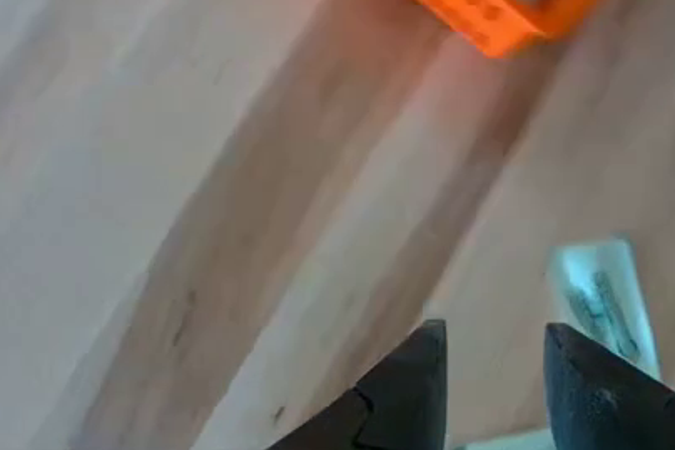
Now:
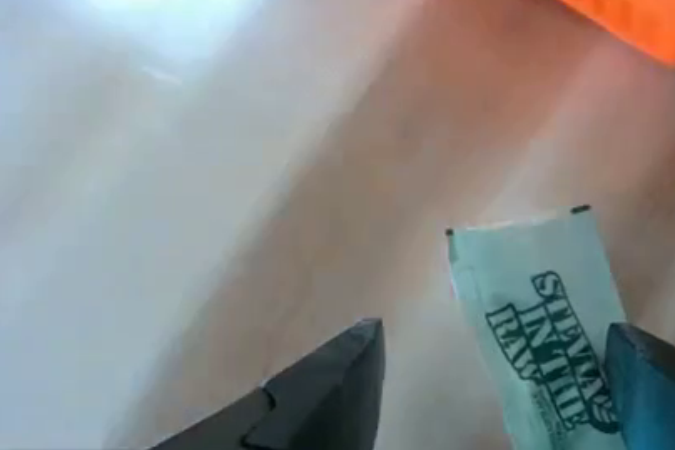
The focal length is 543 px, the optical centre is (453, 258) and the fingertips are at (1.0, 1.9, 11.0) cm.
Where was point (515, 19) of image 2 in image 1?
[394, 13]
